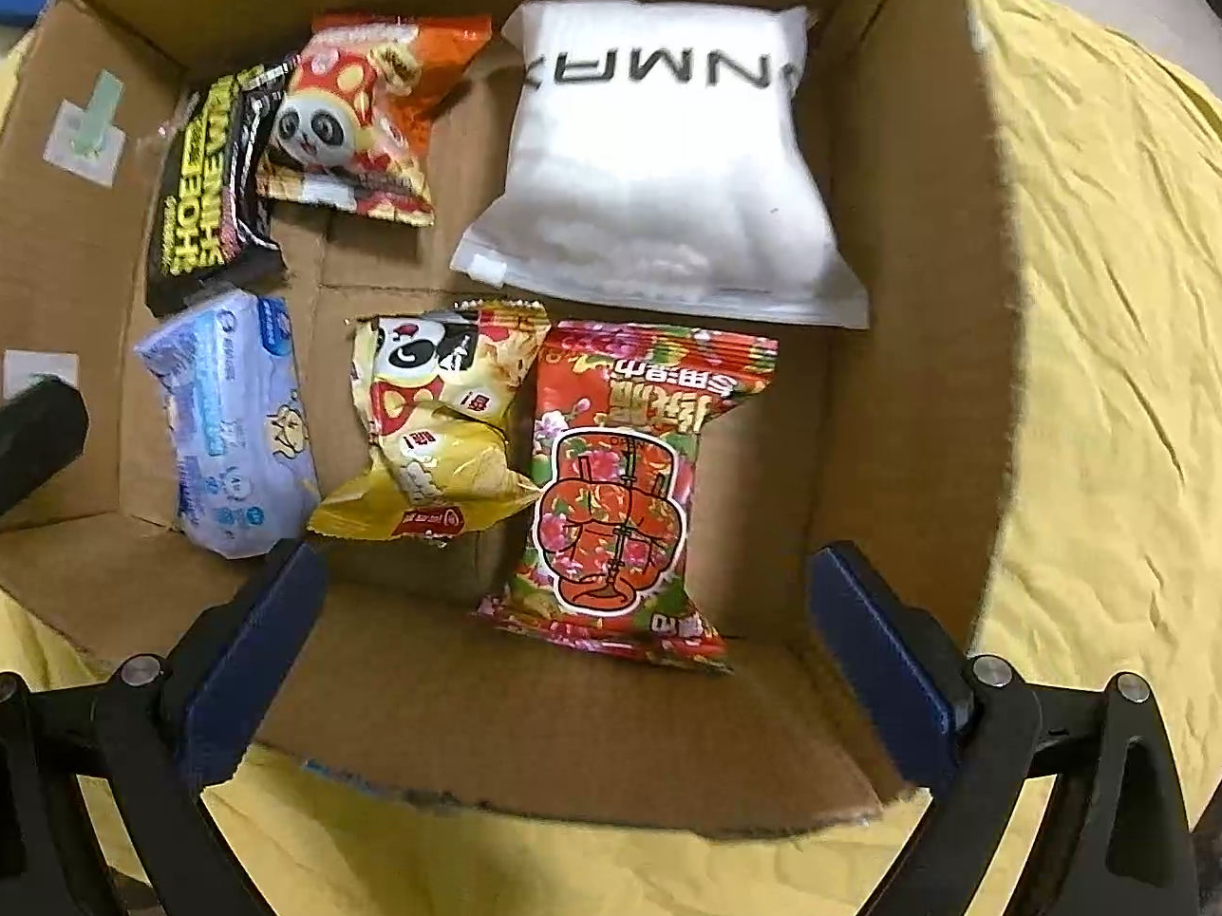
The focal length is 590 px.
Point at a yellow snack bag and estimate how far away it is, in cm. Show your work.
Location: (438, 378)
Edge pixels: (422, 537), (436, 311)
Size in the image = sqrt((436 - 422)**2 + (537 - 311)**2) = 226 px
True size ~ 7.3 cm
Distance from the camera = focal length * true size / size in the image = 590 * 7.3 / 226 = 19.1 cm
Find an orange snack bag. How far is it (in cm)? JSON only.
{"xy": [348, 142], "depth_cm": 18.9}
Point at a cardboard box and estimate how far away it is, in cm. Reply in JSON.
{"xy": [876, 438], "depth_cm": 15.6}
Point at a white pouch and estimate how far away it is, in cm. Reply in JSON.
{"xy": [660, 185], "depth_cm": 15.8}
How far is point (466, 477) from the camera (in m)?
0.178
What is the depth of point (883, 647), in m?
0.076
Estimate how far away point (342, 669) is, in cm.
15.1
